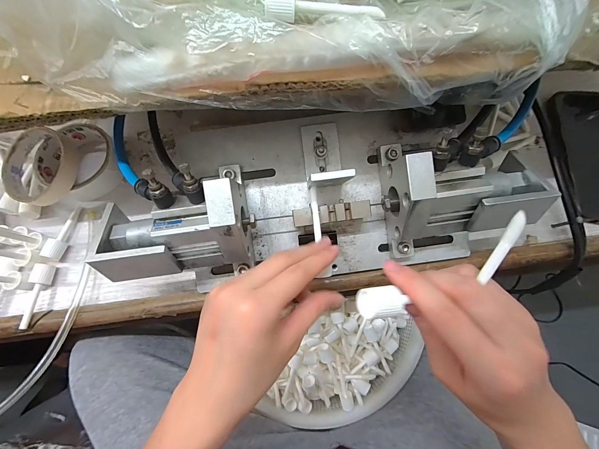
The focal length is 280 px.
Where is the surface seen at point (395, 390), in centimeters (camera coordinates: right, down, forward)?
(14.2, 24.7, 41.4)

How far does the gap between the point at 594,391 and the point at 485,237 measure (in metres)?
1.039

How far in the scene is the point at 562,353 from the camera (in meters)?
1.044

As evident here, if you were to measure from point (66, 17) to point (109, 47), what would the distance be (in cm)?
2.1

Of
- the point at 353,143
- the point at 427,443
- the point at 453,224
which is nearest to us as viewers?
the point at 453,224

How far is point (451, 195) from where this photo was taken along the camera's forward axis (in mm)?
219

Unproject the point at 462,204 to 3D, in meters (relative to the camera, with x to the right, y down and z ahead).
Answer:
(0.134, -0.016, 0.229)

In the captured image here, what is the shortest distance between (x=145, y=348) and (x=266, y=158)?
0.290 meters

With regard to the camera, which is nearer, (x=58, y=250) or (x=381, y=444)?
(x=58, y=250)

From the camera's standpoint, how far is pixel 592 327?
39.10 inches

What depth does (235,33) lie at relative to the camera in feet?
0.510

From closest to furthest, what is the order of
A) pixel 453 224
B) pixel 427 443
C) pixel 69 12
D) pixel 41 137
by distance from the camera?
pixel 69 12, pixel 453 224, pixel 41 137, pixel 427 443

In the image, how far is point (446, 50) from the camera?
0.557 ft

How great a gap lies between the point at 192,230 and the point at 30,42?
0.146 metres

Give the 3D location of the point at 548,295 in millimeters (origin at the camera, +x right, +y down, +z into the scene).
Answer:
(866, 247, 973)

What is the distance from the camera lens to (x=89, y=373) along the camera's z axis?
1.078ft

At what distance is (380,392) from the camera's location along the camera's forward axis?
16.45 inches

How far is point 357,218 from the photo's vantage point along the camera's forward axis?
0.928 ft

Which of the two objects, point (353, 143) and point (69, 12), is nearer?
point (69, 12)

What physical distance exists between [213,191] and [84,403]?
0.317 m

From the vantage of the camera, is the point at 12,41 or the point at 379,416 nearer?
the point at 12,41

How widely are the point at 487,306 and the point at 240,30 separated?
20.8 cm

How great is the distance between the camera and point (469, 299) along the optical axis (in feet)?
0.521
